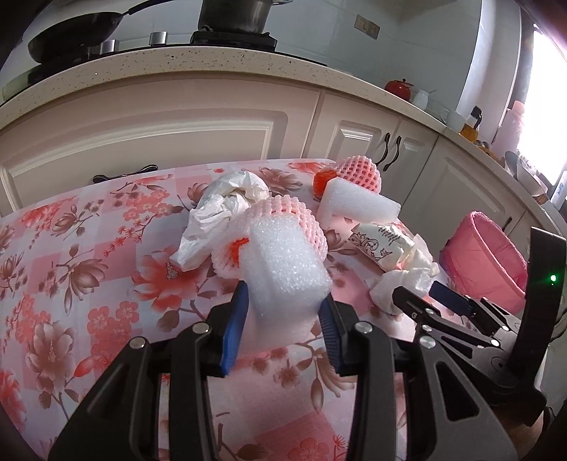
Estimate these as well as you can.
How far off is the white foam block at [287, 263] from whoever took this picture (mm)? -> 113 millimeters.
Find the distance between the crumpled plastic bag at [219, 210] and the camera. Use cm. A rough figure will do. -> 19 centimeters.
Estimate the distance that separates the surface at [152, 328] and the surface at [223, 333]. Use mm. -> 119 millimeters.
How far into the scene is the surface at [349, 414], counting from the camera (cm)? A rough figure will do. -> 13 centimeters.
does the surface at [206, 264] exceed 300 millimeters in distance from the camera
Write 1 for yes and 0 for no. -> 0
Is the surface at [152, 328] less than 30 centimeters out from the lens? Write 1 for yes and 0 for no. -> 1
